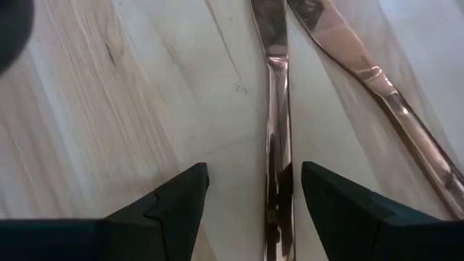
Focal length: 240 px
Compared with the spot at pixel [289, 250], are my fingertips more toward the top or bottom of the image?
top
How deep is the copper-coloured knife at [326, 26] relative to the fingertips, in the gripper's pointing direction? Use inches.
1.0 in
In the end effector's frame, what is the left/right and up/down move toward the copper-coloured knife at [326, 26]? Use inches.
right by 1.3 in and up by 2.6 in
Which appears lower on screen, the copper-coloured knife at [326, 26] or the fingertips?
the fingertips
